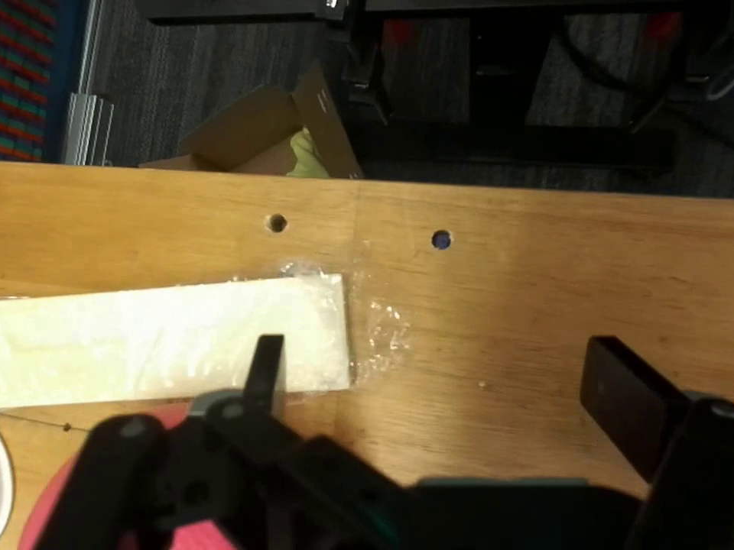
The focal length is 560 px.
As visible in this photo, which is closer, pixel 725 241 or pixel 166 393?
pixel 725 241

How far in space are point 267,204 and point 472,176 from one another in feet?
3.008

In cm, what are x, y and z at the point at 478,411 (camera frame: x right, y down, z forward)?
(4.9, 6.1, 25.5)

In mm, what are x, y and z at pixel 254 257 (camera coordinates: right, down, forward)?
(-56, -9, 276)

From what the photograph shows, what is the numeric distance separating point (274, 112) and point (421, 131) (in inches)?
11.34

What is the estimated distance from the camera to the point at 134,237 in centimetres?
28.9

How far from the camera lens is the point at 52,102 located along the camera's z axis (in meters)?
1.152

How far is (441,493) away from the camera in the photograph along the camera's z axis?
9.2 centimetres

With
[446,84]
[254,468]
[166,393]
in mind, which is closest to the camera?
[254,468]

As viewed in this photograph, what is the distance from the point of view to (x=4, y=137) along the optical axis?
3.421 ft

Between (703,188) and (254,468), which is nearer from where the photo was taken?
(254,468)

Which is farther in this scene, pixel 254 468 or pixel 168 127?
pixel 168 127

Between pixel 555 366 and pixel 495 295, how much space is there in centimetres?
3.9

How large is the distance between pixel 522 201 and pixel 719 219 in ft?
0.252

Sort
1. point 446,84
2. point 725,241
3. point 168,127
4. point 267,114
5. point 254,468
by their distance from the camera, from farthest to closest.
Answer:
point 168,127, point 446,84, point 267,114, point 725,241, point 254,468

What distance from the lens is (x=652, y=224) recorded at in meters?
0.243

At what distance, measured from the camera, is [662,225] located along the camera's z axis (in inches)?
9.54

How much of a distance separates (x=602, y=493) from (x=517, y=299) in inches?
6.26

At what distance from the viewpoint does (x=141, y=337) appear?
0.259 metres

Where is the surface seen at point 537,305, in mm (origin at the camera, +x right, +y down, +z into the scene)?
(74, 13, 251)

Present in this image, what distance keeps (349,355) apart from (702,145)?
105.0 cm

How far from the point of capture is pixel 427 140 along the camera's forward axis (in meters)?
1.104

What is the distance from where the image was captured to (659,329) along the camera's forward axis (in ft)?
0.793
